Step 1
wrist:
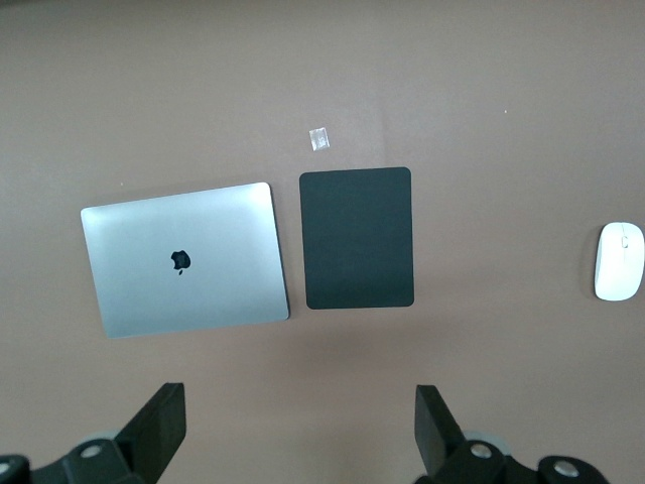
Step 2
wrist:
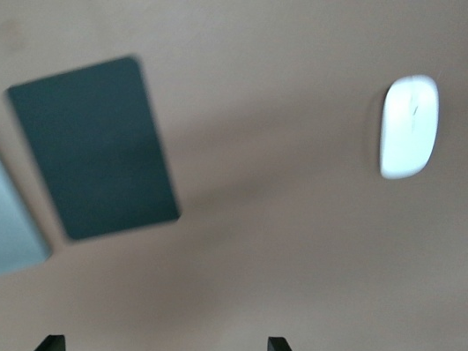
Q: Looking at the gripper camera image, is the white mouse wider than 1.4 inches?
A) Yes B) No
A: A
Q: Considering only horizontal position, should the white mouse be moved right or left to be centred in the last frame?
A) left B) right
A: A
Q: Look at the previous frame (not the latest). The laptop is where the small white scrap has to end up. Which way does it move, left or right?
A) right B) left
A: B
